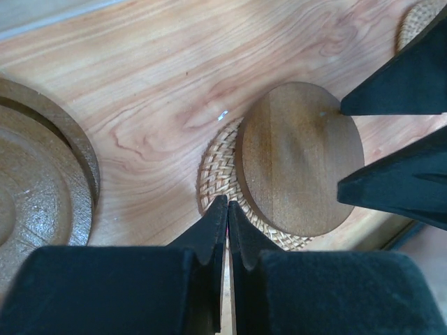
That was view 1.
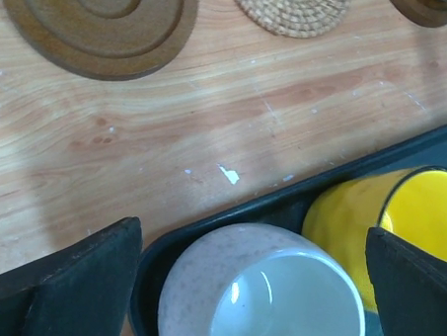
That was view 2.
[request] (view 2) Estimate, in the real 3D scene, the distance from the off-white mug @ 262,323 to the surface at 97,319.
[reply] roughly 146 millimetres
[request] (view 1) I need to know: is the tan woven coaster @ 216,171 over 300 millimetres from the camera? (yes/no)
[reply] no
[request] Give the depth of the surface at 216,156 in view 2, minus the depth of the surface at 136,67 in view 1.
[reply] 82 millimetres
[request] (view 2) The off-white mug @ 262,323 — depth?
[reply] roughly 233 millimetres
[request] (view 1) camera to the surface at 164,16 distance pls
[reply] roughly 174 millimetres
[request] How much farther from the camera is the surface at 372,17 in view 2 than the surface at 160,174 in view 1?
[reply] 131 millimetres
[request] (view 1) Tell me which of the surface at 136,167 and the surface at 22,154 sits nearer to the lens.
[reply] the surface at 22,154
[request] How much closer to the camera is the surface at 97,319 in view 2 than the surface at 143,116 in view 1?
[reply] 59 millimetres
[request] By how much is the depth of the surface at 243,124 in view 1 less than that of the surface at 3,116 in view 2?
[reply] 32 millimetres
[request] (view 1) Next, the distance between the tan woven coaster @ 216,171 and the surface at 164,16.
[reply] roughly 105 millimetres
